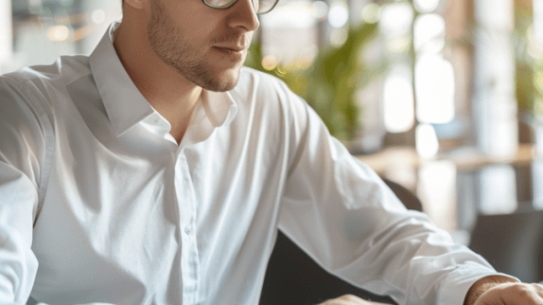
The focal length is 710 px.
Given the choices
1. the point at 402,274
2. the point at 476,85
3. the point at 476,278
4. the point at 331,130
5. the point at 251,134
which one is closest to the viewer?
the point at 476,278

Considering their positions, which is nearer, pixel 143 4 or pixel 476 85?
pixel 143 4

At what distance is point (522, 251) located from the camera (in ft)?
7.81

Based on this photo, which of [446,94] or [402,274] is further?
[446,94]

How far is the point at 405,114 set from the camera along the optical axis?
669cm

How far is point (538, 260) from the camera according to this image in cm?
247

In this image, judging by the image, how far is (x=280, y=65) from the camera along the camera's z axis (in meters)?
4.12

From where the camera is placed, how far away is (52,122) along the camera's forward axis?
1.31m

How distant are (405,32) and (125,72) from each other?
495 centimetres

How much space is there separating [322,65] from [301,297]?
2.80m

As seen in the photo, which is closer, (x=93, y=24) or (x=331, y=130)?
(x=331, y=130)

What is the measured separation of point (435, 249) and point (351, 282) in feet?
1.00

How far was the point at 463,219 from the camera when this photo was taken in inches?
254

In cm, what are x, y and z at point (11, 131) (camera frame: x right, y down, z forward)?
(-43, -4, 122)

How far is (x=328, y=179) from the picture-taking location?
61.9 inches

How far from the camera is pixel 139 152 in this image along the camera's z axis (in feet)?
4.61

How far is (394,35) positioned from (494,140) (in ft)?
4.29

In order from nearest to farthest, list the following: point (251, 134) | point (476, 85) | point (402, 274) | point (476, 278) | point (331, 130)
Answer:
point (476, 278) < point (402, 274) < point (251, 134) < point (331, 130) < point (476, 85)

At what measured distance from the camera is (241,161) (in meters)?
1.56

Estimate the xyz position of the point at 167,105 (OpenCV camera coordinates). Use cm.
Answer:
(-21, -10, 149)

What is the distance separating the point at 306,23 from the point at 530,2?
9.58 ft

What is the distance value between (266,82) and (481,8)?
518 cm

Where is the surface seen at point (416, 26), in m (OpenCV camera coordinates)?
(1.27, -1.11, 6.10)
